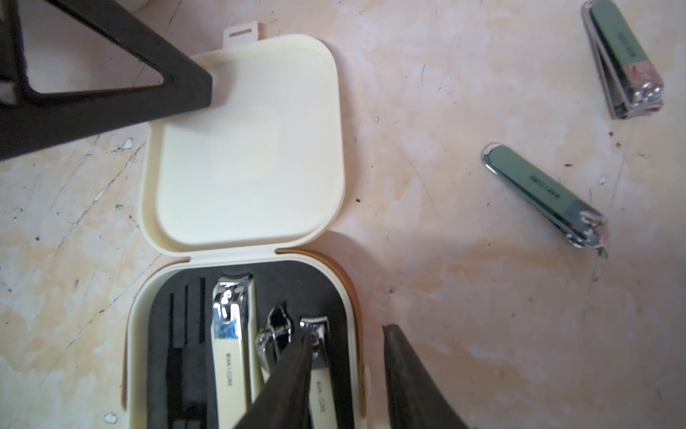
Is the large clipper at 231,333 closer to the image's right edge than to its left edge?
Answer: no
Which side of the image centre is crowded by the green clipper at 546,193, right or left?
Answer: right
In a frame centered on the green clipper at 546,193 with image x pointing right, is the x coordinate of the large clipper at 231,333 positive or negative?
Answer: negative
